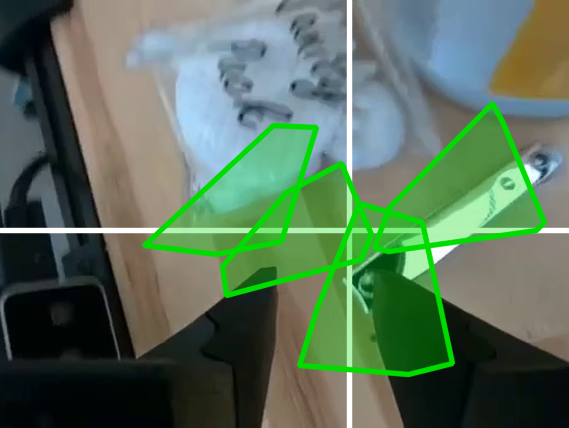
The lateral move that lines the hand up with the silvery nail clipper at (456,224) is 48 mm right.
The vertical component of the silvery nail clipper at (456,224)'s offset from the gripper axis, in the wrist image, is 6 mm up.
